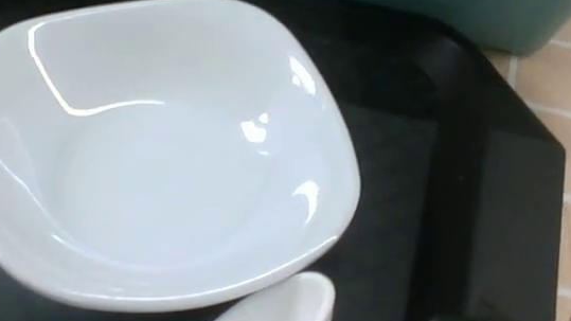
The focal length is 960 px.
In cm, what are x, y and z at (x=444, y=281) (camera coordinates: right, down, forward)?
(5.0, 3.8, 31.7)

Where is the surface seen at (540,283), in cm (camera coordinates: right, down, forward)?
(7.8, 3.8, 30.9)

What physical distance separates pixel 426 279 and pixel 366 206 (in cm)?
3.8

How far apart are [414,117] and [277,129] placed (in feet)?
0.21

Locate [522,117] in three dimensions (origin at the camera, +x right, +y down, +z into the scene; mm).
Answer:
(83, -16, 352)

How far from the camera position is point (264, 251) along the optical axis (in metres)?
0.30

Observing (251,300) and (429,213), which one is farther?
(429,213)

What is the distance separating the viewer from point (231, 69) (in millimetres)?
352

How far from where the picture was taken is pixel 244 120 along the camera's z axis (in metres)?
0.35

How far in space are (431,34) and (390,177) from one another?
66 millimetres

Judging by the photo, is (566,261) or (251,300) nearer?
(251,300)

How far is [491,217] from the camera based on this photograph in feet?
1.06

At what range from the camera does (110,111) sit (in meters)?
0.35

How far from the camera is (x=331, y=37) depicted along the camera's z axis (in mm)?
395

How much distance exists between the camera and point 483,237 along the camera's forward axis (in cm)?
31.7

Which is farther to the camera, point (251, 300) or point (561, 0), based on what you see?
point (561, 0)

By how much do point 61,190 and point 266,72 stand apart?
0.09 metres

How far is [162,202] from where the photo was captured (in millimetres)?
331

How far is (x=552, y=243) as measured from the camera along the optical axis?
31.8cm

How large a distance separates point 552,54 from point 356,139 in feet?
0.33

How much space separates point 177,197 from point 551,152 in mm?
128
